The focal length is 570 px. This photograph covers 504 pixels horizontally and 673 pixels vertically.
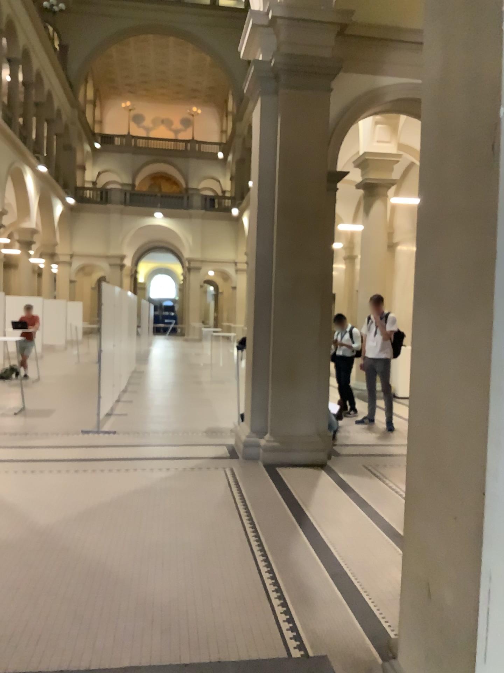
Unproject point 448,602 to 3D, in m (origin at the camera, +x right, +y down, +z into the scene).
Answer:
(0.61, 0.84, 1.74)

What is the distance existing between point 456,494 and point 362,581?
1.89m

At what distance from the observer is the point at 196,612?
9.52 ft

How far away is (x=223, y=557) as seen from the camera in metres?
3.58

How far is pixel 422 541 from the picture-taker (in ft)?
6.34

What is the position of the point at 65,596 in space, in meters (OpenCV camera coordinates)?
(-0.99, 1.43, 3.03)

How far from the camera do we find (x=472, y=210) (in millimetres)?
1671

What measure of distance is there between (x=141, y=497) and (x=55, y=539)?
1.01 metres

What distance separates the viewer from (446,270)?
181cm

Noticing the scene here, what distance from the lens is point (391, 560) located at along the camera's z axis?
11.9ft

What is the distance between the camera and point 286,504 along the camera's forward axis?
15.2 ft

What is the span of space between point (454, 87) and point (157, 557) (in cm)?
307

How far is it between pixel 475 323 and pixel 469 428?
1.01 feet

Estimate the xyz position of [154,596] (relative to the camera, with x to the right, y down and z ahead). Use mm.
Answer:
(-519, 1444, 3055)

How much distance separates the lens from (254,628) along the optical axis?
2.77 m

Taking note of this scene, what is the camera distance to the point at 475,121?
1646 mm
